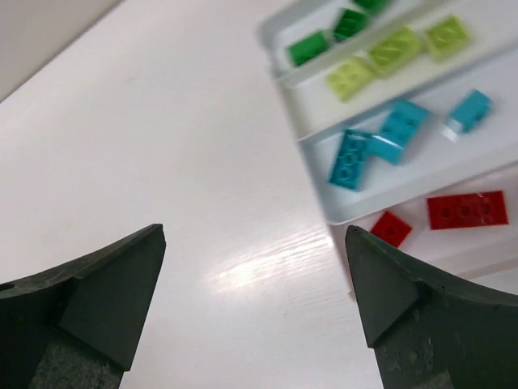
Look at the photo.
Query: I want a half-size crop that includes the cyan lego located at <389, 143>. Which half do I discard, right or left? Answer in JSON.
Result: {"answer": "left"}
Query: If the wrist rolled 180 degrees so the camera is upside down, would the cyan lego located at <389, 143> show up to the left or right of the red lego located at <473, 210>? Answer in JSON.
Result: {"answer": "right"}
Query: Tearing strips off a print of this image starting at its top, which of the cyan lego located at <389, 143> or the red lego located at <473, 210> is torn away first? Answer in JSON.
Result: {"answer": "the cyan lego"}
